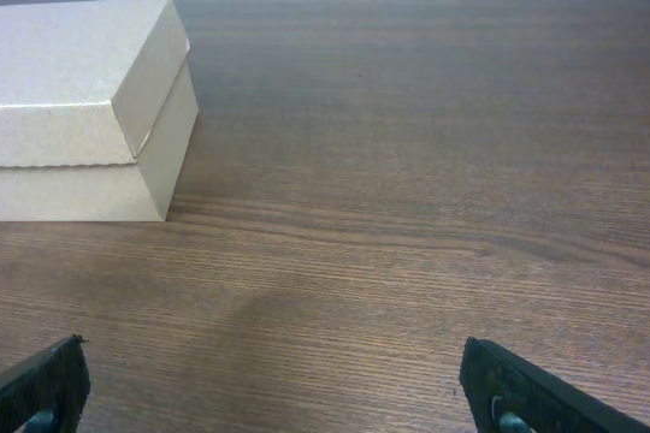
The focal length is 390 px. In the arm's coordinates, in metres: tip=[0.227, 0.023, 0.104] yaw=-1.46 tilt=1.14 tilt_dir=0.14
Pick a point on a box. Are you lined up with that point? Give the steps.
Box: pixel (47, 108)
Going straight down, the gripper lands: below the image
Gap right in the image ≈ -0.125 m
Gap up in the image ≈ 0.140 m
Image right, in the arm's axes = (cos(yaw), sin(yaw)) = (cos(-1.46), sin(-1.46)) = (0.111, -0.994)
Image up, in the arm's axes = (-sin(yaw), cos(yaw)) = (0.994, 0.111)
Move = gap right × image right + gap up × image up = -0.125 × (0.111, -0.994) + 0.140 × (0.994, 0.111) = (0.125, 0.140) m
Target = tip + move = (0.227, 0.023) + (0.125, 0.140) = (0.352, 0.163) m
Length of the move = √(0.125² + 0.140²) = 0.188 m
Lined up (within 0.02 m)? 0.188 ≥ 0.02, so no
